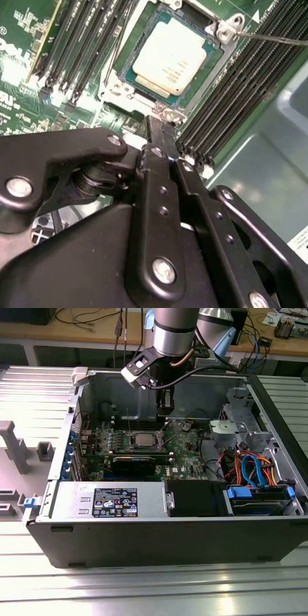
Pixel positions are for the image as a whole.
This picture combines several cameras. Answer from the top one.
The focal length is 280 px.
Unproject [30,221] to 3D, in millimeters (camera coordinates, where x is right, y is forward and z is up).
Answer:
(-31, 69, -17)

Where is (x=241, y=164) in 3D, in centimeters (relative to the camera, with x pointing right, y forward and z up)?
(7.1, 23.6, -0.8)

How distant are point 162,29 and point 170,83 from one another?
0.123 feet

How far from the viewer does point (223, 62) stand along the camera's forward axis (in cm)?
21.2

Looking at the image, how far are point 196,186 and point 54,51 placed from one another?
0.474 feet

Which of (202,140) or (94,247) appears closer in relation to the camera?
(94,247)

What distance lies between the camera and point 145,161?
11.3cm

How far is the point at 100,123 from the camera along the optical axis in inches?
8.98

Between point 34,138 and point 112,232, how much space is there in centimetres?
3.9

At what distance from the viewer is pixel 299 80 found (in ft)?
0.729

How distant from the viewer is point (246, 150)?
237 mm

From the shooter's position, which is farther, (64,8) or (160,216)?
(64,8)

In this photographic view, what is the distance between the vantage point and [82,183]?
0.350 ft

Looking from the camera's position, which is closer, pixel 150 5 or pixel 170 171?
pixel 170 171

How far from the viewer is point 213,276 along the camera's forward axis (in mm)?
79

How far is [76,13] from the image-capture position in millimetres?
183

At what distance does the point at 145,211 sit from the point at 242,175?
165 mm
